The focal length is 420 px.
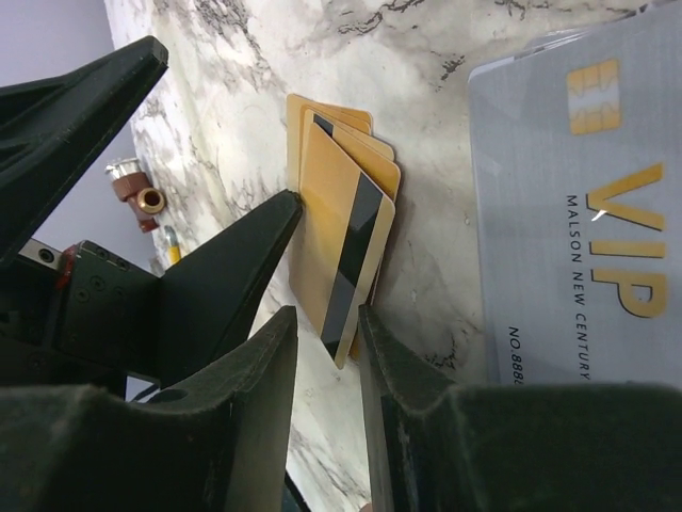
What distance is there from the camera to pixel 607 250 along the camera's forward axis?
7.6cm

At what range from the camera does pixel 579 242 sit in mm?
81

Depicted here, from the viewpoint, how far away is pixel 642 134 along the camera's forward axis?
6.8cm

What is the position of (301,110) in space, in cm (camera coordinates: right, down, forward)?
(-1.6, -5.6, 15.8)

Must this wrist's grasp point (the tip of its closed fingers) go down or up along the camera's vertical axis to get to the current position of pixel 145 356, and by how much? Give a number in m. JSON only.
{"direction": "down", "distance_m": 0.020}

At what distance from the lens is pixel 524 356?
99 mm

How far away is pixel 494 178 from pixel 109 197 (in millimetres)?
592

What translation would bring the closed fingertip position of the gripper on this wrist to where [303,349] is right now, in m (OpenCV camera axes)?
(-0.016, 0.029, 0.074)

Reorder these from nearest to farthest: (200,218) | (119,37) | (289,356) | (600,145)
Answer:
(600,145)
(289,356)
(200,218)
(119,37)

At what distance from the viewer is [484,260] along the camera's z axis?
0.335ft

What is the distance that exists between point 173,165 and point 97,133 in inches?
10.91

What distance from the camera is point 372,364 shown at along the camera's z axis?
3.60 inches

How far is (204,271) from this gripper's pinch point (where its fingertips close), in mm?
60

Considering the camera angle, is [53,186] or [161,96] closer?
[53,186]

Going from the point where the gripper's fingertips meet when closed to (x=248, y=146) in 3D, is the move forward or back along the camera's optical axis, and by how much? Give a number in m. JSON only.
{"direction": "forward", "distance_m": 0.064}

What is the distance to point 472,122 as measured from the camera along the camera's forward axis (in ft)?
0.311

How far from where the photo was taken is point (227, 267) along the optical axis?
169 mm

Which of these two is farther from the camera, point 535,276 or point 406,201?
point 406,201

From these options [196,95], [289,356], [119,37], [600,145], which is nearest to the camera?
[600,145]

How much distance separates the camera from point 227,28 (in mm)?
198

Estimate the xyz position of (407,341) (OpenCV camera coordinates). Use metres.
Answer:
(0.022, 0.029, 0.143)

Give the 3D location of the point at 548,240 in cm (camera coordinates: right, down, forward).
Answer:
(4.2, -0.4, 8.6)

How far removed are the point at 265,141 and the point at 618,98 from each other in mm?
152

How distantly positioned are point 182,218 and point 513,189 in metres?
0.348

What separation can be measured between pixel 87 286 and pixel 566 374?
16.1cm

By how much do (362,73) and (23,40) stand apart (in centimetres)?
51.1
